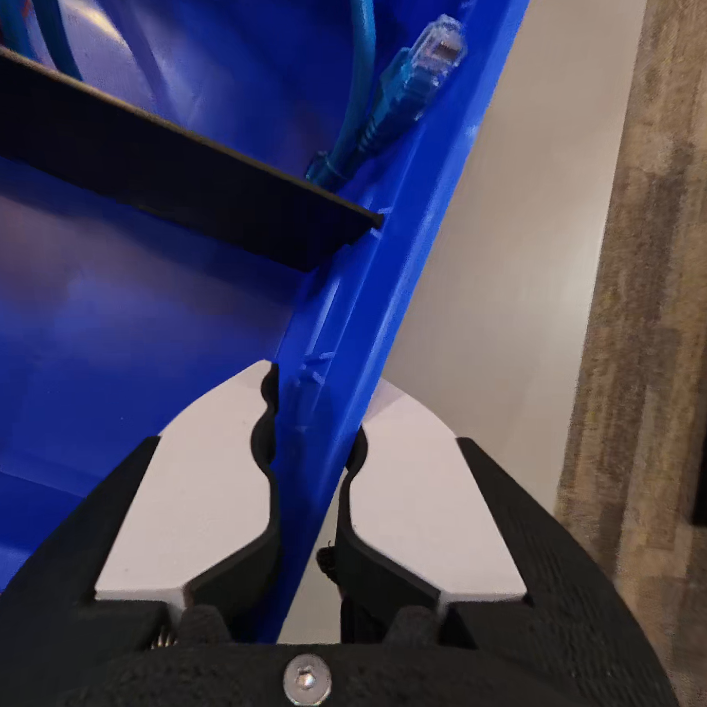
larger camera distance the spot at [405, 219] or the spot at [222, 591]: The spot at [405, 219].
the spot at [399, 534] distance from lens: 7.1 centimeters.
extra camera distance the spot at [557, 15] compared to the spot at [7, 677]: 20.6 centimeters.
the spot at [654, 556] camera depth: 120.4 centimeters.
